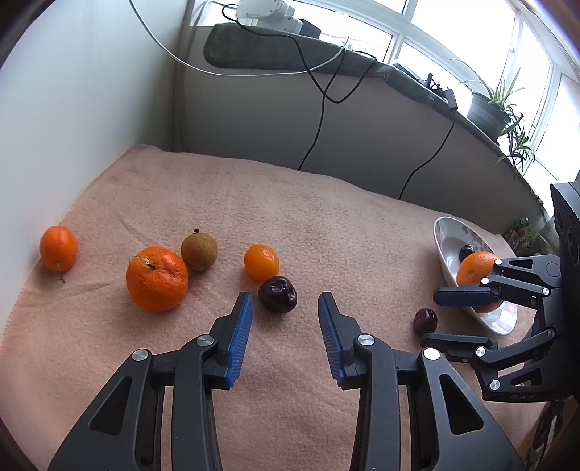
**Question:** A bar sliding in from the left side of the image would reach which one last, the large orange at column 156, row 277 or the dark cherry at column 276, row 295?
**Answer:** the dark cherry

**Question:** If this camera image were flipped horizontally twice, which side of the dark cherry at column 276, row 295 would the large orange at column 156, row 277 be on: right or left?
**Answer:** left

